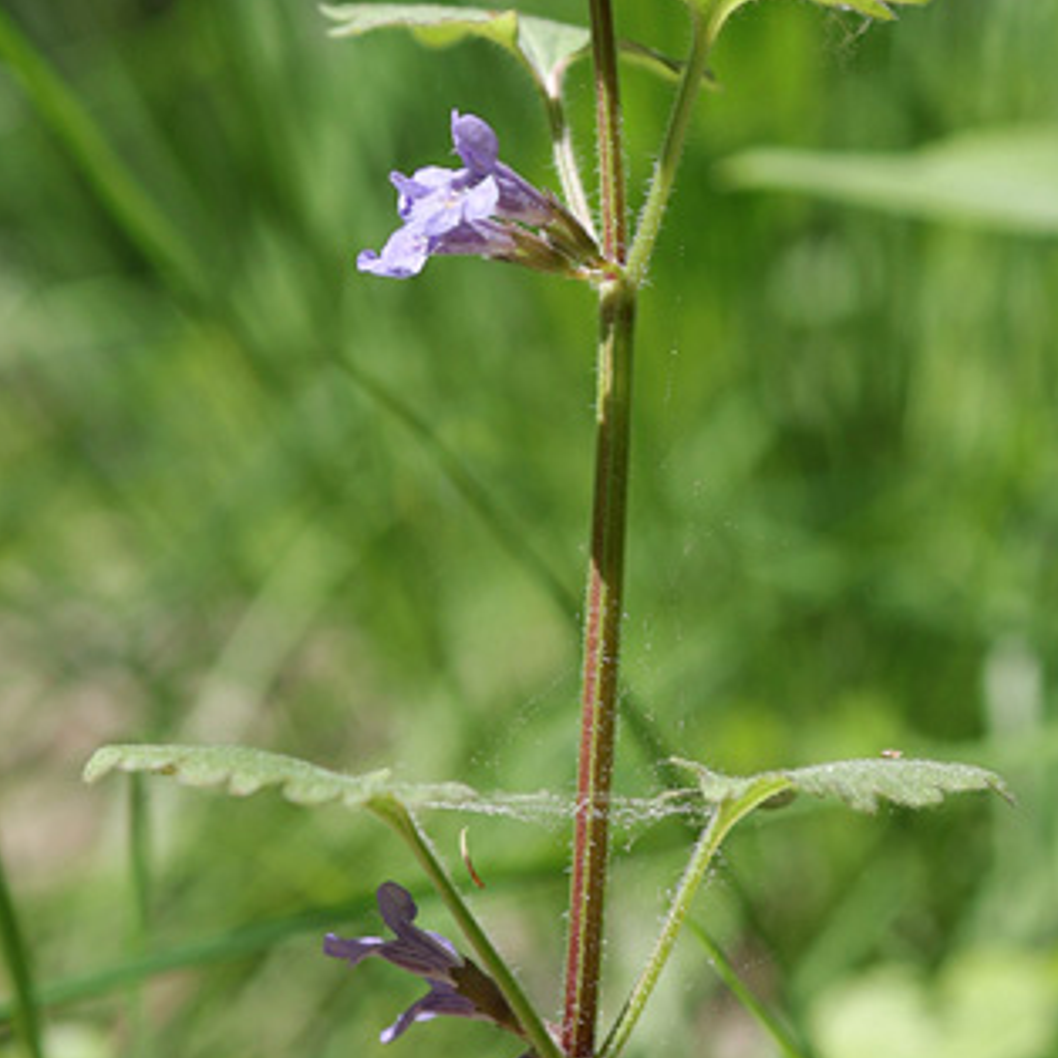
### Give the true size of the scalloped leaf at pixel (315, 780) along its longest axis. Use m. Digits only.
0.036

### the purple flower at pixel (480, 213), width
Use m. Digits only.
0.011

